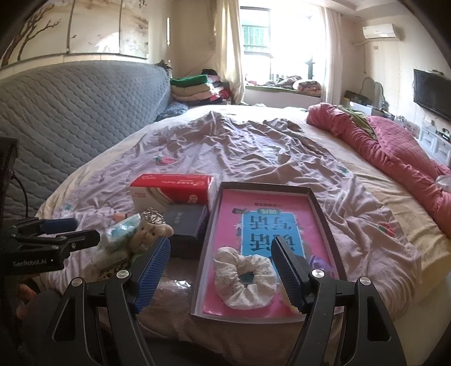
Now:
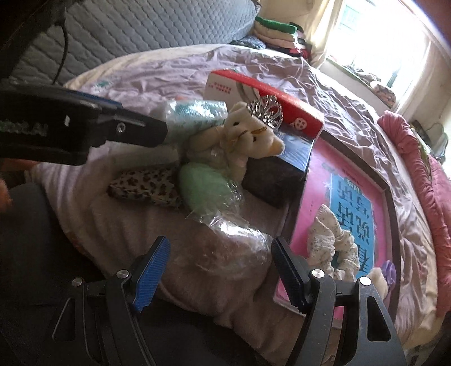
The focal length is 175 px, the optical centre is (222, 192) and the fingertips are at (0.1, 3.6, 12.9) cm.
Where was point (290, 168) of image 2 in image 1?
[185, 237]
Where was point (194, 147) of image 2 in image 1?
[131, 246]
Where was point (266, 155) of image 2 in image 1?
[166, 237]
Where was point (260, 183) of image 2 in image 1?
[179, 250]
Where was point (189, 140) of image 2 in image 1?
[127, 244]
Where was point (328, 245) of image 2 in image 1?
[225, 273]
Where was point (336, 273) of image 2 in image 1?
[247, 287]
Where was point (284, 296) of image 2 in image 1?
[214, 313]
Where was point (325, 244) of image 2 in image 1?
[223, 273]
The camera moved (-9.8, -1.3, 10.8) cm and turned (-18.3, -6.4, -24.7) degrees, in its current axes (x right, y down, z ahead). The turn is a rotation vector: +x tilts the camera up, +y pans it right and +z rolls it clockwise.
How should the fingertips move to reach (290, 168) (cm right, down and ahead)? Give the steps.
In image 1: (185, 237)
Lens distortion: too large to triangulate
Estimated depth ≈ 15.8 cm
Right of the camera ≈ 6.6 cm
Down from the camera ≈ -2.3 cm
From the fingertips = (right, down, depth) − fingertips = (6.6, -2.3, 15.8) − (0.1, 3.6, 12.9) = (6.5, -5.9, 2.9) cm
If I closed now, would that point be between the fingertips? no
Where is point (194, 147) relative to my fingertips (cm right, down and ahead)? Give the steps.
In image 1: (131, 246)
Lens distortion: too large to triangulate
Estimated depth ≈ 15.7 cm
Right of the camera ≈ -2.6 cm
Down from the camera ≈ -4.2 cm
From the fingertips = (right, down, depth) − fingertips = (-2.6, -4.2, 15.7) − (0.1, 3.6, 12.9) = (-2.7, -7.8, 2.8) cm
If I closed now, would that point be between the fingertips? no
